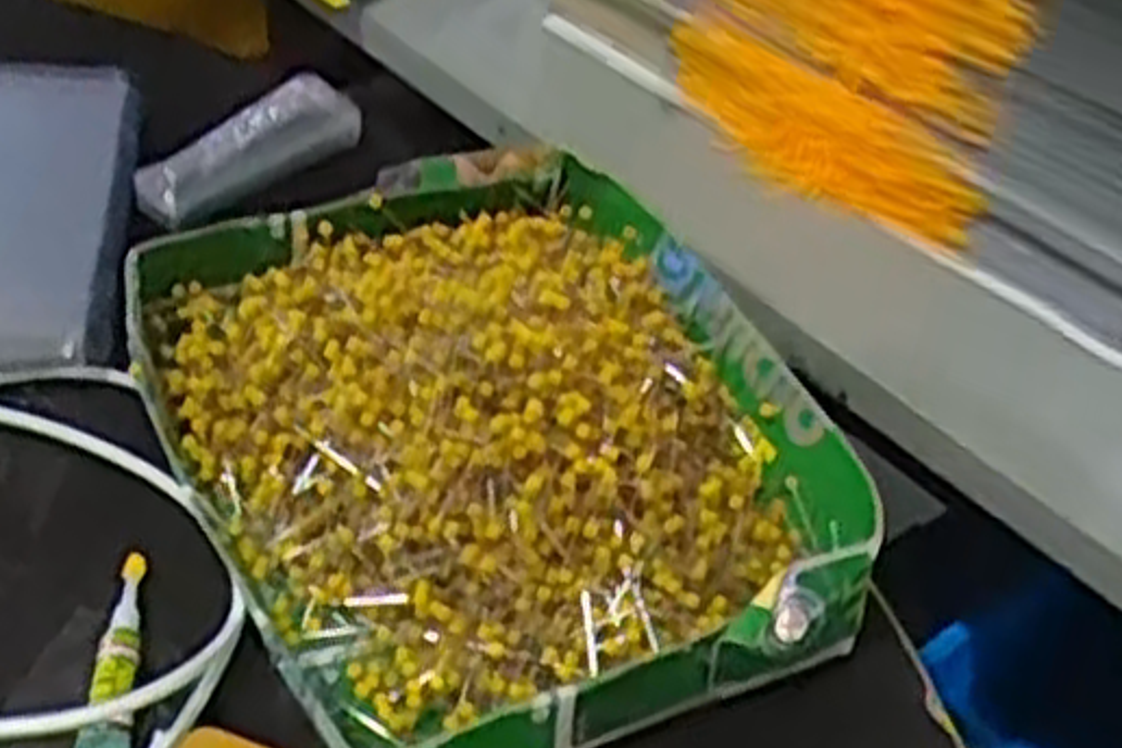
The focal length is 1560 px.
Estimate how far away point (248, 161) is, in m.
0.657
